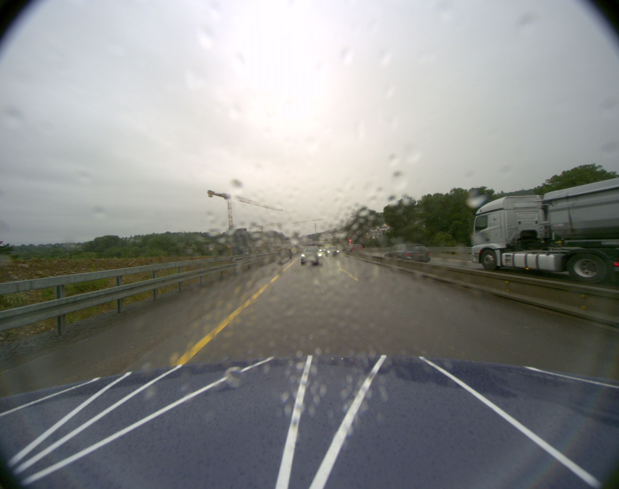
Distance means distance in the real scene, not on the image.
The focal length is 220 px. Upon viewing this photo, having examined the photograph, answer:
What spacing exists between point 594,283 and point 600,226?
226 centimetres

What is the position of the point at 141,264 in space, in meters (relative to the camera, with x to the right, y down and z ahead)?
(-12.47, 1.28, 16.07)

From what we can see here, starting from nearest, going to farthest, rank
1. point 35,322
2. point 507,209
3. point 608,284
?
point 35,322, point 608,284, point 507,209

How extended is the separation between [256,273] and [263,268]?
10.4 ft

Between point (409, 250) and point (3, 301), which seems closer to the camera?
point (3, 301)

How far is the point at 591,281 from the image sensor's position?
25.4 ft

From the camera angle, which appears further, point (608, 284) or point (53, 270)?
point (53, 270)

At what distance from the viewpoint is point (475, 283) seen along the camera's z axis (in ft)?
21.5

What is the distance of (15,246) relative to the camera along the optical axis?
189 ft

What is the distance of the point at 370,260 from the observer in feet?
58.5

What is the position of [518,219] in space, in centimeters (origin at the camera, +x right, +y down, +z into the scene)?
(907, -121, 951)

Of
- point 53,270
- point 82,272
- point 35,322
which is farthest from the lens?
point 82,272

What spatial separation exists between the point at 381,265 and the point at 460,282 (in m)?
7.72

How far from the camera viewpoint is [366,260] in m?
19.0

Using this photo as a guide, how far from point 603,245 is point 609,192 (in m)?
1.87

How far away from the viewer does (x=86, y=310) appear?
4557 mm

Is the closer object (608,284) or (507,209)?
(608,284)

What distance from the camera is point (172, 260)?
19948 millimetres

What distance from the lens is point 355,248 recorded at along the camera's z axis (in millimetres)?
31320

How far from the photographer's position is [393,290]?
7.57m

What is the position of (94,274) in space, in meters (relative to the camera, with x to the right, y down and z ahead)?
(-11.14, 1.43, 11.18)

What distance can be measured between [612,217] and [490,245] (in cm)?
457

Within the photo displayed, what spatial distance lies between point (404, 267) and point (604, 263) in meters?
6.29
